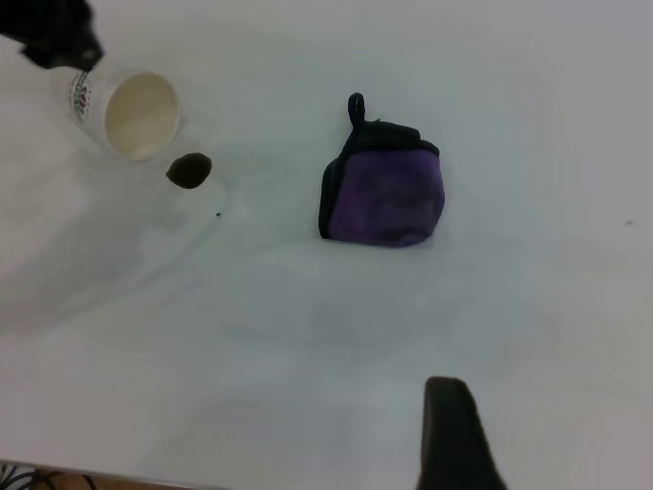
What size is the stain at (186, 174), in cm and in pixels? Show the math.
True span ~ 4.1 cm
Opposite edges: (179, 186), (200, 153)
Apparent span = sqrt((200 - 179)**2 + (186 - 153)**2) = 39 px
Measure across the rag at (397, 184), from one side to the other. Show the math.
True span ~ 11.4 cm
Opposite edges: (330, 162), (443, 200)
Apparent span = sqrt((443 - 330)**2 + (200 - 162)**2) = 119 px
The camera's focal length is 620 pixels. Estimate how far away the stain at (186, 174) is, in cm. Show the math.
Distance from the camera = focal length * true span / apparent span = 620 * 4.1 / 39 = 65.2 cm
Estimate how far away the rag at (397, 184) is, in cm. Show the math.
Distance from the camera = focal length * true span / apparent span = 620 * 11.4 / 119 = 59.4 cm
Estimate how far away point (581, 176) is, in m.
0.57
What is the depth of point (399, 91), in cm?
64.8
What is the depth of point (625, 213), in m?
0.55
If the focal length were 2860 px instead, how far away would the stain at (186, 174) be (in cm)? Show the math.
Distance from the camera = focal length * true span / apparent span = 2860 * 4.1 / 39 = 300.7 cm
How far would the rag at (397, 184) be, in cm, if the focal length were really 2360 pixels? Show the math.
Distance from the camera = focal length * true span / apparent span = 2360 * 11.4 / 119 = 226.1 cm
